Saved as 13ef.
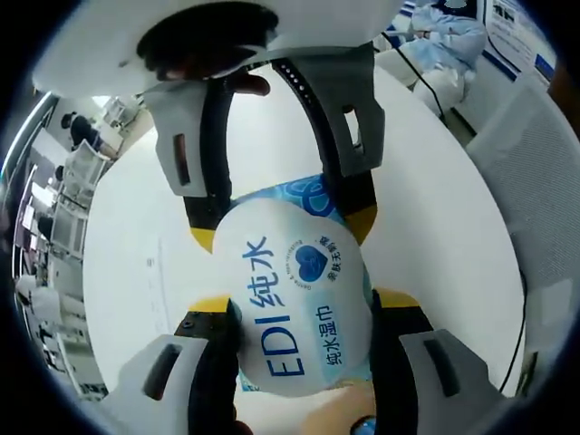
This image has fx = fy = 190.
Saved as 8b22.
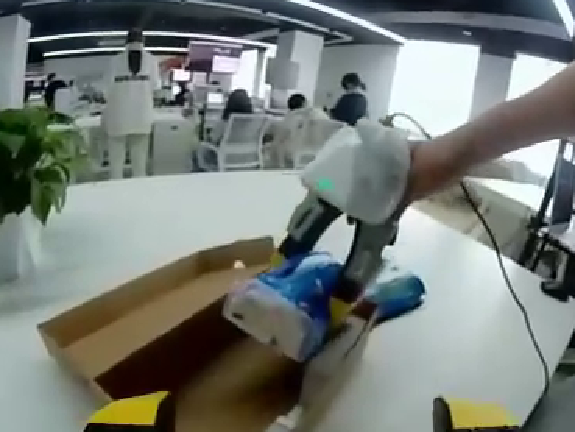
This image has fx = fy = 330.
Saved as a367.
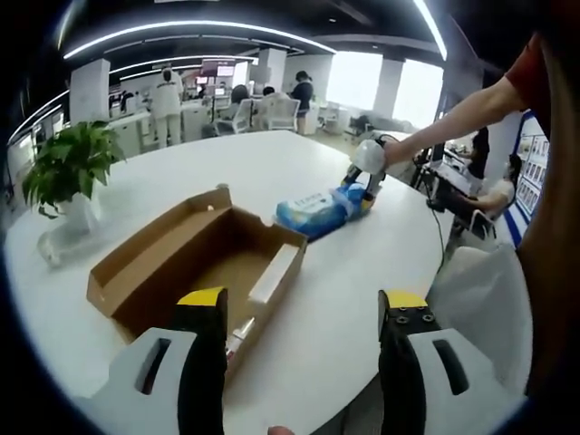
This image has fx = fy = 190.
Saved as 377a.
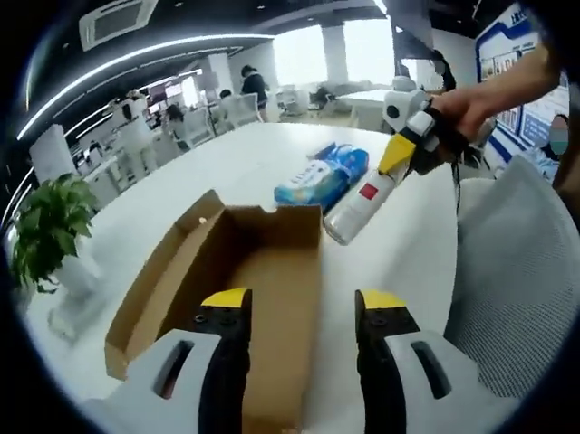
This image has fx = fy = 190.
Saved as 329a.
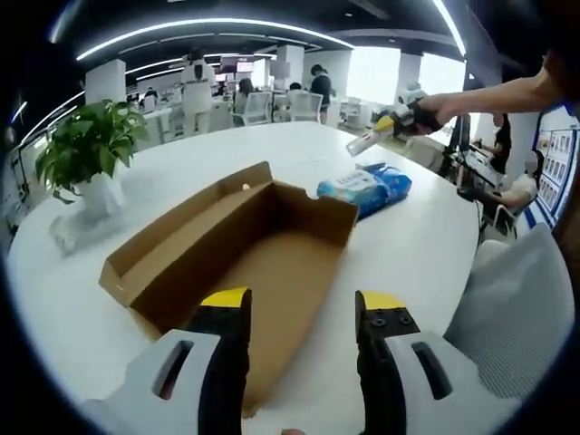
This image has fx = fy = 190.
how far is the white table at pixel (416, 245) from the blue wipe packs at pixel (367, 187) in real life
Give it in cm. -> 16.4 cm.
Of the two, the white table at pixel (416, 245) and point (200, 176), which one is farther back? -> Point (200, 176).
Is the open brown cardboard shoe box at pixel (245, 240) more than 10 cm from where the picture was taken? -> Yep.
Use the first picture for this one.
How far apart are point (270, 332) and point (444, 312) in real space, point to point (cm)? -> 22.3 cm.
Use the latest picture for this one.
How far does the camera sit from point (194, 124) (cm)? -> 218.2 cm.
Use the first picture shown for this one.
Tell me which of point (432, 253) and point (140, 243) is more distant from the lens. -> Point (140, 243).
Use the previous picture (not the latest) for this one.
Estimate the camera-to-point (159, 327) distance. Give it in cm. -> 13.3 cm.
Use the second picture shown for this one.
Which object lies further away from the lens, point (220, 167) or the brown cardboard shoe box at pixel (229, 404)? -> Point (220, 167).
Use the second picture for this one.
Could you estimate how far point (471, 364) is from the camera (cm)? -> 40.6 cm.
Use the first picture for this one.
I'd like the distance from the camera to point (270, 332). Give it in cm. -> 7.7 cm.
